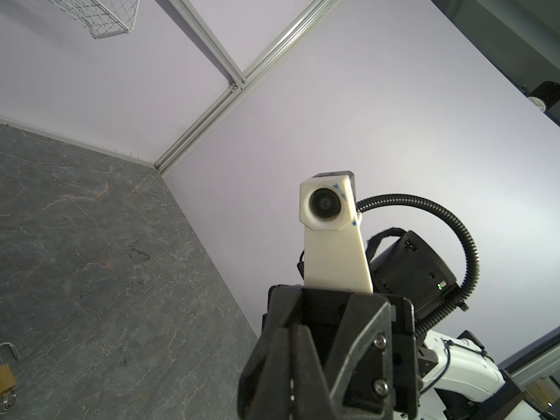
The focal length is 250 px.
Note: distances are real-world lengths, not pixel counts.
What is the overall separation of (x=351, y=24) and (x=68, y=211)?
2.798 feet

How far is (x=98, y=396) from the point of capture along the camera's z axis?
0.329 meters

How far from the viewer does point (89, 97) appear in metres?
0.559

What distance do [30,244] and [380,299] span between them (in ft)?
1.598

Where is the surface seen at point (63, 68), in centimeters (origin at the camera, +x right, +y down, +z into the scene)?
(-42.5, -26.1, 48.9)

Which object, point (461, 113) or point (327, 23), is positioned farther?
point (327, 23)

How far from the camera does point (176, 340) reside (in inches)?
18.62

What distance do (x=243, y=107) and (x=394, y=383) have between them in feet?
2.620

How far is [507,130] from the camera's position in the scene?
2.043 ft

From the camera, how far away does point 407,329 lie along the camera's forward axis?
0.153 metres

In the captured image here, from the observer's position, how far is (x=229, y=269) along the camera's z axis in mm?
776

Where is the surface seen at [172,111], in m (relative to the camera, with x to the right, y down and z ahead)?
(-0.318, -0.275, 0.733)

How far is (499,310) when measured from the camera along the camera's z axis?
2.010ft

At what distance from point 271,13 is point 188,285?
0.715 meters

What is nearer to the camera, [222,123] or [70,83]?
[70,83]

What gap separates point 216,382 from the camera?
485 mm

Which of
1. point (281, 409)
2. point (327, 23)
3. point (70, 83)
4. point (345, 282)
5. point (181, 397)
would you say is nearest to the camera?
point (281, 409)
